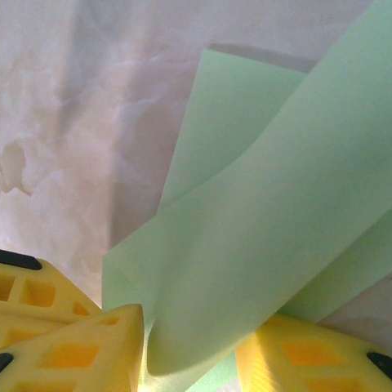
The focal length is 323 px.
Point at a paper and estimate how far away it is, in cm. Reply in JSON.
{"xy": [296, 204], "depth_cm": 7.5}
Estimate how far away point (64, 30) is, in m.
0.128
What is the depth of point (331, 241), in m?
0.073
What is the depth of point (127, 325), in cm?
7.7
